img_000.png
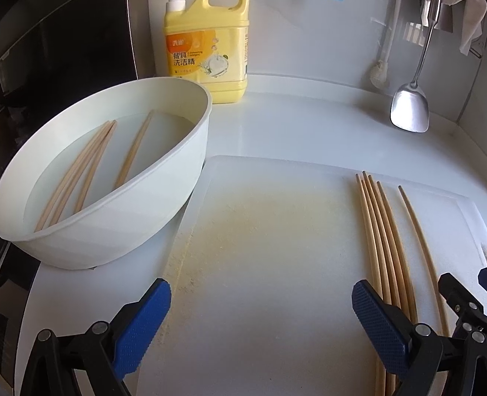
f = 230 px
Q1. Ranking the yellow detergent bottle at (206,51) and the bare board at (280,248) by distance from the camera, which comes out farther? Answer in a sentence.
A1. Looking at the yellow detergent bottle at (206,51) and the bare board at (280,248), the one further back is the yellow detergent bottle.

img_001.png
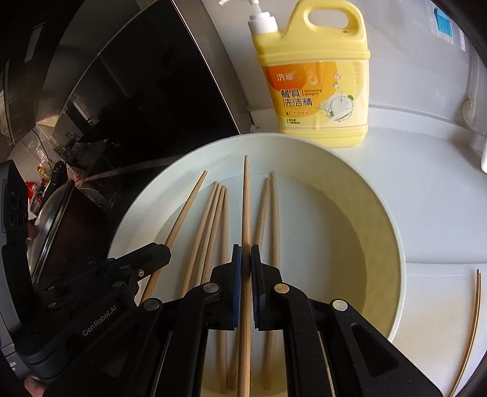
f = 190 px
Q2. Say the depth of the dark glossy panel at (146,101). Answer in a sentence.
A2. The camera is separated from the dark glossy panel at (146,101) by 254 millimeters.

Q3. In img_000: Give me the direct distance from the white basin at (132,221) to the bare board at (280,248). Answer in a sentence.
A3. The actual distance between the white basin at (132,221) and the bare board at (280,248) is close to 115 millimeters.

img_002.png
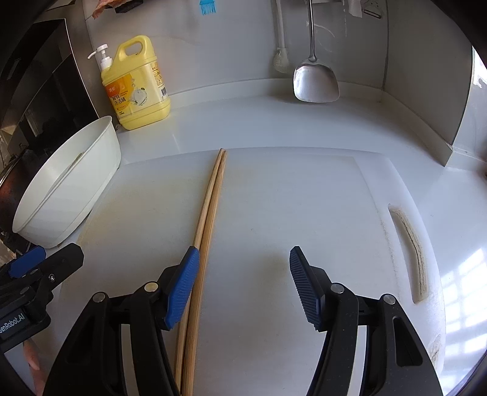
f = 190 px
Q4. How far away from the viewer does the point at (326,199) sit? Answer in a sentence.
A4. Measured from the camera, the point at (326,199) is 157 millimeters away.

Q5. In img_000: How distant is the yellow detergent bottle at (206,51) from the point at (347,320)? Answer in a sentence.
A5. In the real scene, the point at (347,320) and the yellow detergent bottle at (206,51) are separated by 392 millimeters, point to point.

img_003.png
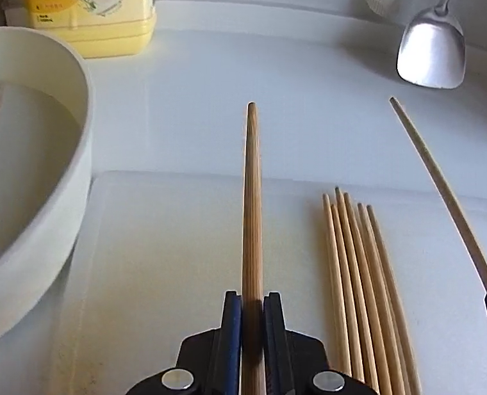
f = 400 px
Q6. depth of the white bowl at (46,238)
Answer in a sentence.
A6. The white bowl at (46,238) is at a depth of 181 millimeters.

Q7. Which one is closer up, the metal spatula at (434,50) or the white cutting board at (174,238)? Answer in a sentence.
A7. Out of the metal spatula at (434,50) and the white cutting board at (174,238), closest to the camera is the white cutting board.

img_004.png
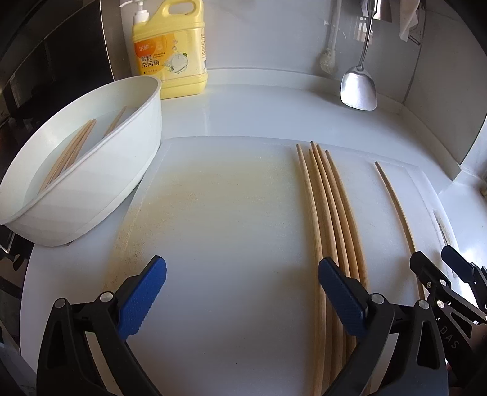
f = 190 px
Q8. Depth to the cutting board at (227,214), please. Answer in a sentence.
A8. Along the camera's viewing axis, the cutting board at (227,214) is 149 millimeters out.

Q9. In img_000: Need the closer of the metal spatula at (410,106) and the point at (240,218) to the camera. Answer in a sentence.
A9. In the depth comparison of the metal spatula at (410,106) and the point at (240,218), the closer one is the point at (240,218).

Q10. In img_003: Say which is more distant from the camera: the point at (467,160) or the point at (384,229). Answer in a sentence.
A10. Between the point at (467,160) and the point at (384,229), the greater distance from the camera belongs to the point at (467,160).

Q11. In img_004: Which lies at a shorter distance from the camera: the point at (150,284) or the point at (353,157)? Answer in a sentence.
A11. In the comparison between the point at (150,284) and the point at (353,157), the closer to the camera is the point at (150,284).

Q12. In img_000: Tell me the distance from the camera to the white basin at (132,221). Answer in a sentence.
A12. The z-distance from the camera to the white basin at (132,221) is 150 millimeters.

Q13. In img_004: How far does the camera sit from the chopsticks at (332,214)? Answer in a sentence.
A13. The chopsticks at (332,214) appear at a camera distance of 143 millimeters.

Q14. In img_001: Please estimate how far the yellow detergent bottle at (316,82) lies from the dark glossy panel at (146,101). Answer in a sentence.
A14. Measured point to point, the yellow detergent bottle at (316,82) and the dark glossy panel at (146,101) are 271 millimeters apart.

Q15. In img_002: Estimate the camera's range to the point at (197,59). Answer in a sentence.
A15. The camera sees the point at (197,59) at a depth of 321 millimeters.

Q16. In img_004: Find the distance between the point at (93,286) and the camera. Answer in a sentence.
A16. In camera coordinates, the point at (93,286) has a depth of 110 millimeters.

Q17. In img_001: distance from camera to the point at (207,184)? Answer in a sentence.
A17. The distance between the lens and the point at (207,184) is 256 millimeters.

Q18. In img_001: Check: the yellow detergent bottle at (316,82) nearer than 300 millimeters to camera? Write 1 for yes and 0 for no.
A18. 1

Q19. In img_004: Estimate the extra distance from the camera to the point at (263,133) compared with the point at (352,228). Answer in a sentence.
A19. From the camera, the point at (263,133) is more distant than the point at (352,228) by 103 millimeters.

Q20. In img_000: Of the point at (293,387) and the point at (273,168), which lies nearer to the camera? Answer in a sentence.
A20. Looking at the point at (293,387) and the point at (273,168), the camera sits closer to the point at (293,387).

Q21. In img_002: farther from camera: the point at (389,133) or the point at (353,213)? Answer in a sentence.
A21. Comparing how far the point at (389,133) and the point at (353,213) are from the camera, the farther is the point at (389,133).

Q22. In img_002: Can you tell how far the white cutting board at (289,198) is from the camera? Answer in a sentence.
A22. From the lens, the white cutting board at (289,198) is about 163 millimeters away.

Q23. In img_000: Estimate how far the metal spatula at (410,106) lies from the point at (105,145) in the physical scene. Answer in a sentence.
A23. Between the point at (105,145) and the metal spatula at (410,106), the distance is 511 millimeters.

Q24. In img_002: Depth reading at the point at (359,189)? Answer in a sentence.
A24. From the look of it, the point at (359,189) is 160 millimeters from the camera.

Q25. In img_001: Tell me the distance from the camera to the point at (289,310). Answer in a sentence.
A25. The camera sees the point at (289,310) at a depth of 65 millimeters.

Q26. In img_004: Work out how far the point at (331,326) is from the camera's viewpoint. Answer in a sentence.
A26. The estimated depth of the point at (331,326) from the camera is 93 millimeters.

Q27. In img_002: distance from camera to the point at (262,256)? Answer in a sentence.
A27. Along the camera's viewing axis, the point at (262,256) is 133 millimeters out.

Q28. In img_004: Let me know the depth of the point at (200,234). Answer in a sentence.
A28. The camera depth at the point at (200,234) is 138 millimeters.

